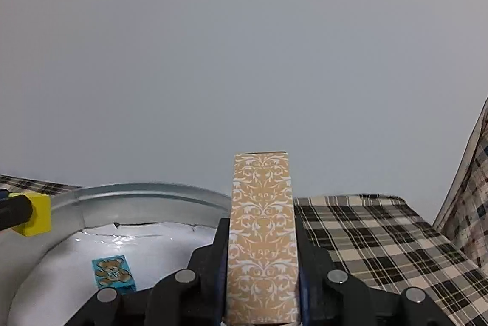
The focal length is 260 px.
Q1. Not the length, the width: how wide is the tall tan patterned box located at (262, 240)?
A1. about 2.6cm

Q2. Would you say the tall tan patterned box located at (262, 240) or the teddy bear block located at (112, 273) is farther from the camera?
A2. the teddy bear block

